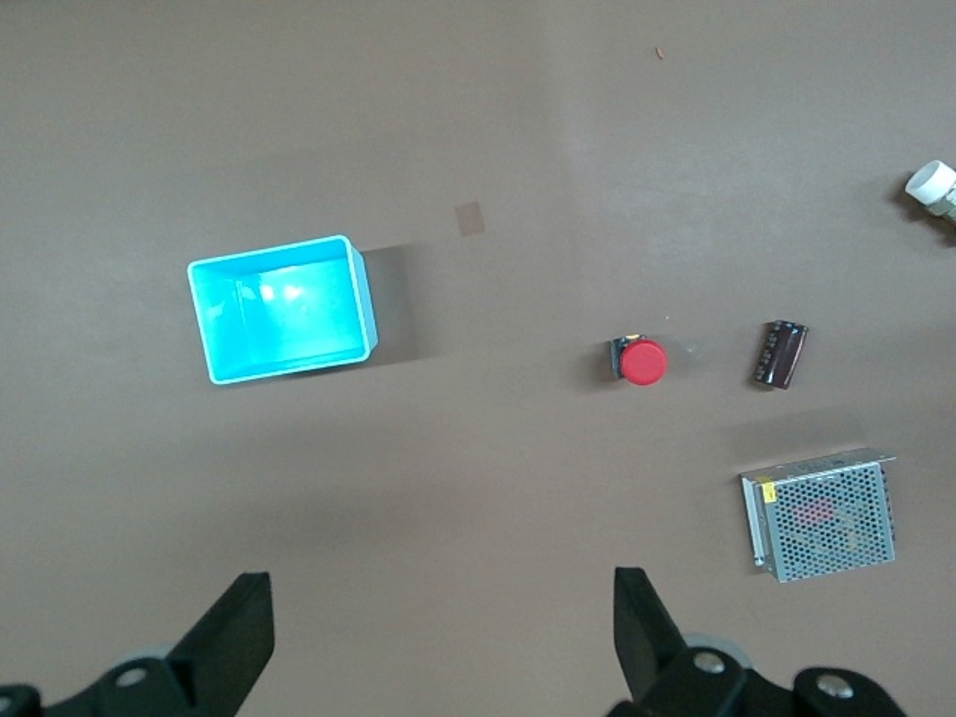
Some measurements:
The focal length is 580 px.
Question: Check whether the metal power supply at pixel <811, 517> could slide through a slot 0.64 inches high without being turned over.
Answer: No

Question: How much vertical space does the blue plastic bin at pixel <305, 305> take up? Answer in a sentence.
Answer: I'd say 2.6 inches.

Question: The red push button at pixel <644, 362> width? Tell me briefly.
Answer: roughly 1.5 inches

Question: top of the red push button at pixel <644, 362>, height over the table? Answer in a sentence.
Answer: It reaches 3.0 inches.

